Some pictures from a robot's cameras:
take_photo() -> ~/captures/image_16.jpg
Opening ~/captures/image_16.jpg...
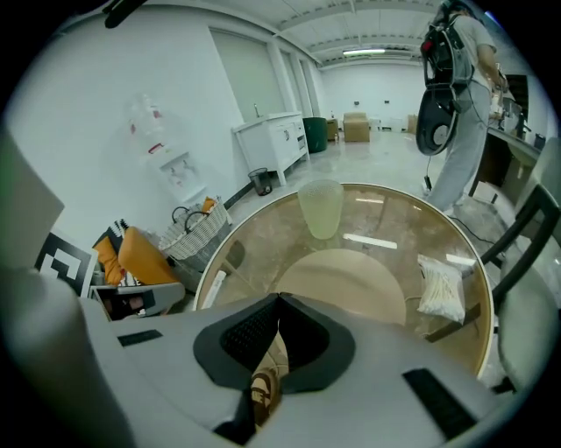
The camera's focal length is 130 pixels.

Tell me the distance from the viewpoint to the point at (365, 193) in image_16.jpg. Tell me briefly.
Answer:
The camera is 0.4 m from the point at (365, 193) in image_16.jpg.
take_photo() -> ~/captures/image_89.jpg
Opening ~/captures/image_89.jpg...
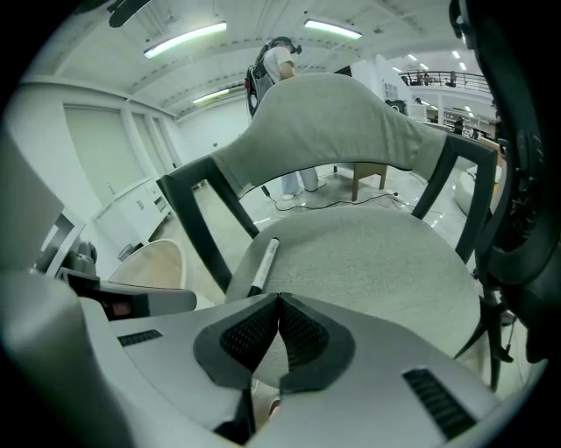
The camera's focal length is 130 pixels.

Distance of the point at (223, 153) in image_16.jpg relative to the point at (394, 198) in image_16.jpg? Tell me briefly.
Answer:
Just about 1.6 m.
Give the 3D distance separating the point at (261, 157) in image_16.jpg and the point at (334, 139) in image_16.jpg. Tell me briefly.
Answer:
2.4 m
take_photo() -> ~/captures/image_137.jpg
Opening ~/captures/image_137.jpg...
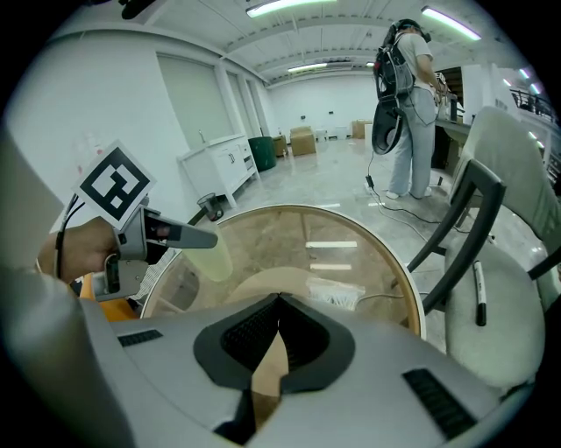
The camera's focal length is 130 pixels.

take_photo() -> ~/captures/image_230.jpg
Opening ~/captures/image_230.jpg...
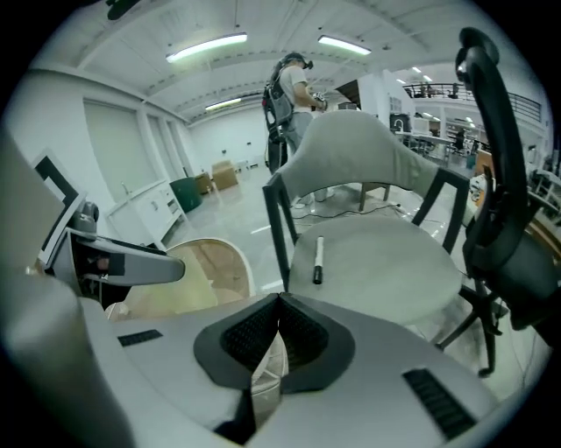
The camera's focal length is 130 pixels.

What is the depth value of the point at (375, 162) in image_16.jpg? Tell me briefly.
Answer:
1.5 m or so.
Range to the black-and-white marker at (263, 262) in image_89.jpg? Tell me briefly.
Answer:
0.2 m from the camera.
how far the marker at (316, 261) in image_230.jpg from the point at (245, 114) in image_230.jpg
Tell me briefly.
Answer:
Somewhere around 6.4 m.
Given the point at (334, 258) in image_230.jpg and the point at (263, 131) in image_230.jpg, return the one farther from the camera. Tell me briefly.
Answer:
It would be the point at (263, 131) in image_230.jpg.
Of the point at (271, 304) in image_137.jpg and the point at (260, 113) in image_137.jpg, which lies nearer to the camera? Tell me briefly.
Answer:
I'd say the point at (271, 304) in image_137.jpg.
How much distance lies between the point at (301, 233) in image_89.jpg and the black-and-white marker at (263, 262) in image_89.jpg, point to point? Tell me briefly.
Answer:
Somewhere around 0.1 m.
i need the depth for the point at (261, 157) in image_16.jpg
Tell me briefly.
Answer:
1.4 m from the camera.
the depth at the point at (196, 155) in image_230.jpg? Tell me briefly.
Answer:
Around 4.5 m.
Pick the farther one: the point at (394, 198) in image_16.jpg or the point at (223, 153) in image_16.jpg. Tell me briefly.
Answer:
The more distant is the point at (223, 153) in image_16.jpg.
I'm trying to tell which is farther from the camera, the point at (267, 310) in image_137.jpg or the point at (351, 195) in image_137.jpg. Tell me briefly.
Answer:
Farther: the point at (351, 195) in image_137.jpg
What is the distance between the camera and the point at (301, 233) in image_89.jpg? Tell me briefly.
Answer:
0.3 m or so.
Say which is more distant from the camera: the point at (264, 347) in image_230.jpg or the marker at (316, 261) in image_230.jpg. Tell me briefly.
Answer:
I think the marker at (316, 261) in image_230.jpg.
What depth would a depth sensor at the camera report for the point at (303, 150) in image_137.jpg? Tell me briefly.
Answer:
3.0 m, roughly.
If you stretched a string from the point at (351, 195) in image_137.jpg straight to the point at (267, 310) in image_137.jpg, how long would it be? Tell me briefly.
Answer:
roughly 1.4 m
